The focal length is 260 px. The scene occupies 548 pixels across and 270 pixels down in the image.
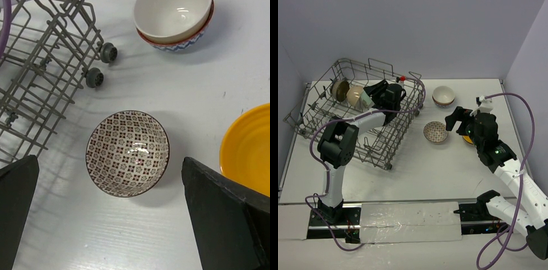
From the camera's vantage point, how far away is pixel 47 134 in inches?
17.47

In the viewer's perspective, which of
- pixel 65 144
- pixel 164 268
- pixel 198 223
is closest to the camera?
pixel 198 223

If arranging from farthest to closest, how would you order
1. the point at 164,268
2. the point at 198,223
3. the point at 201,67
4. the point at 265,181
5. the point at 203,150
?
the point at 201,67, the point at 203,150, the point at 164,268, the point at 265,181, the point at 198,223

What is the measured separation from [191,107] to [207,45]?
0.108 metres

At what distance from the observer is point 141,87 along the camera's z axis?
42.7 centimetres

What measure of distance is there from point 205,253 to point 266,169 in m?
0.231

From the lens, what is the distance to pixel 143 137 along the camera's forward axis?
0.365 metres

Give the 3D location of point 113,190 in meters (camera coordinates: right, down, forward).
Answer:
(-0.028, 0.071, 0.326)

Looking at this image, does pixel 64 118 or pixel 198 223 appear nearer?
pixel 198 223

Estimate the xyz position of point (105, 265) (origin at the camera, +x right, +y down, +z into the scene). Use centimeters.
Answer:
(-4.1, 18.3, 35.7)

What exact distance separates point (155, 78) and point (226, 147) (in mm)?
187

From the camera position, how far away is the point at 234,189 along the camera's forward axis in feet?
0.311

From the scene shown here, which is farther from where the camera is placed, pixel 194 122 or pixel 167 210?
pixel 194 122

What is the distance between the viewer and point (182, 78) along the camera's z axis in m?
0.408

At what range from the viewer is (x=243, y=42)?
39.6 cm

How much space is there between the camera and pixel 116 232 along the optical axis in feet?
1.205

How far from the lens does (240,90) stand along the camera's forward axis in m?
0.375

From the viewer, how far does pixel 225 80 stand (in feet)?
1.268

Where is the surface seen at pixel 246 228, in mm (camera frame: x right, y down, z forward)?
(32, 27, 75)

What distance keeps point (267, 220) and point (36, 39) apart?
562mm

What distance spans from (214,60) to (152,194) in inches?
8.82

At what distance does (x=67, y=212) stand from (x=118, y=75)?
24.6 centimetres
